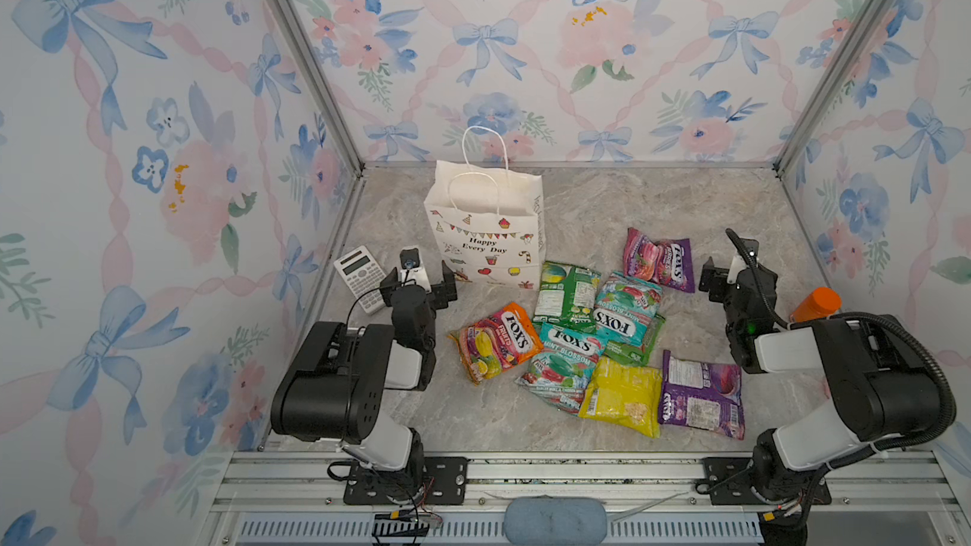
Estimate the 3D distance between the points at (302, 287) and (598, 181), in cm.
76.4
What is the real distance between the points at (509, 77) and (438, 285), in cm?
52.4
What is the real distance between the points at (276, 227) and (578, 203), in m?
0.68
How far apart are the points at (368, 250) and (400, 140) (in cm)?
33.2
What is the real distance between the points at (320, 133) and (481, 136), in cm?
39.7
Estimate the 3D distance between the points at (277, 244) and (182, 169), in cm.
29.3
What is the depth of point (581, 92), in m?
1.10
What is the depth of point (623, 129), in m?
1.19
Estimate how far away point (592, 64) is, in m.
1.04
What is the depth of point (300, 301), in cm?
100.0
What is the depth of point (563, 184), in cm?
119.9
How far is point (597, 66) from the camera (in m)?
1.05
